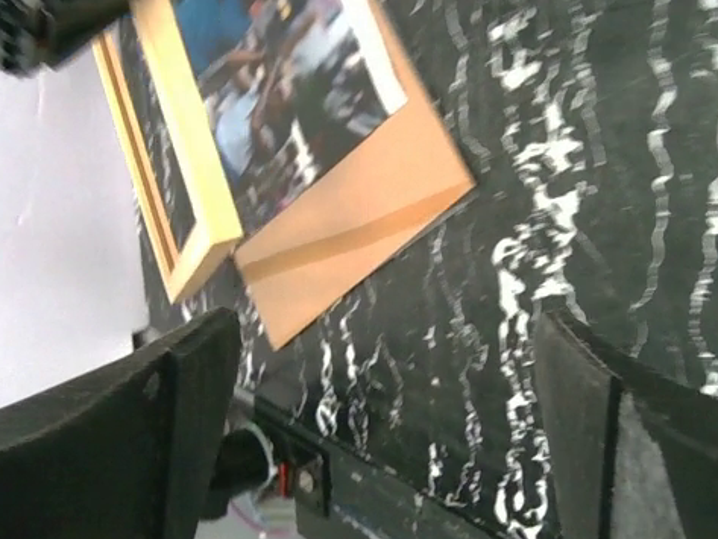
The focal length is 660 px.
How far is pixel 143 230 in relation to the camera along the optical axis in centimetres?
85.3

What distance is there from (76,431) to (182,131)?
32.2 cm

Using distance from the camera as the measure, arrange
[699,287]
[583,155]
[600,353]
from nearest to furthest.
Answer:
[600,353] < [699,287] < [583,155]

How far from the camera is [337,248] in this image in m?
0.54

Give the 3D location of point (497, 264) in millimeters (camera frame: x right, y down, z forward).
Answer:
(90, -3, 420)

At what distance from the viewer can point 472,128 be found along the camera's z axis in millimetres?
413

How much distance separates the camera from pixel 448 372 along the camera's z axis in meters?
0.47

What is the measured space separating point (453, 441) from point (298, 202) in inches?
9.24

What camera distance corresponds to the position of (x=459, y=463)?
484 mm

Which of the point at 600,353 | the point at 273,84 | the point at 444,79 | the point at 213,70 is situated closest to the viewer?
the point at 600,353

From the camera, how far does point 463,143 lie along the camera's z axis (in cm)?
42.2

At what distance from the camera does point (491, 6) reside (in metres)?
0.38

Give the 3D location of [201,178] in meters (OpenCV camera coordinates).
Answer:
(-0.088, -0.052, 0.380)

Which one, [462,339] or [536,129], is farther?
[462,339]

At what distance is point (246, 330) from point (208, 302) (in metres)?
0.07

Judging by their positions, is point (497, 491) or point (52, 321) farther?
point (52, 321)

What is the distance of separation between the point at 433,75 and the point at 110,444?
0.38 meters

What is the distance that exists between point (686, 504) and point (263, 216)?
56.5 centimetres

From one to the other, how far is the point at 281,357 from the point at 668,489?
1.924 ft

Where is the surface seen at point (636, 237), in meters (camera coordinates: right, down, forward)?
(0.150, -0.017, 0.342)

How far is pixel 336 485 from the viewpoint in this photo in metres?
0.62

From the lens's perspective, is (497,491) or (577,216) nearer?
(577,216)

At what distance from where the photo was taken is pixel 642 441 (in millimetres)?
79
